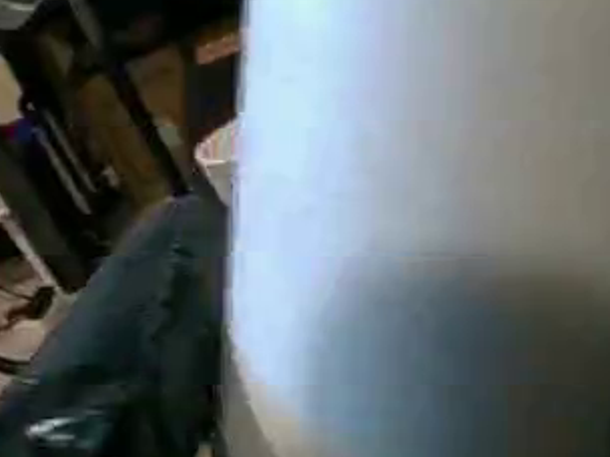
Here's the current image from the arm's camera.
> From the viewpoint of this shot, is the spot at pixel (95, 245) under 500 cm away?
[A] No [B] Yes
B
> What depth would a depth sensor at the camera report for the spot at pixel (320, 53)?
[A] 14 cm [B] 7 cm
B
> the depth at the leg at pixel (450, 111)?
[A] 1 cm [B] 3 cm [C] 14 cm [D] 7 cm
D
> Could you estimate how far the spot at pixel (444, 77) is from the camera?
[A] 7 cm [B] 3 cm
A
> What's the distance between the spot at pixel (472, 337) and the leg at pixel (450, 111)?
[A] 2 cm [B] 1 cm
A
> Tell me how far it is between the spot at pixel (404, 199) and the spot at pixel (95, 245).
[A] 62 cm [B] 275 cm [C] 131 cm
B
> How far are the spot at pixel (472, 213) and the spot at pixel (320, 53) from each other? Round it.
2 cm.
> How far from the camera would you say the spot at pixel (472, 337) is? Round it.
7 cm.
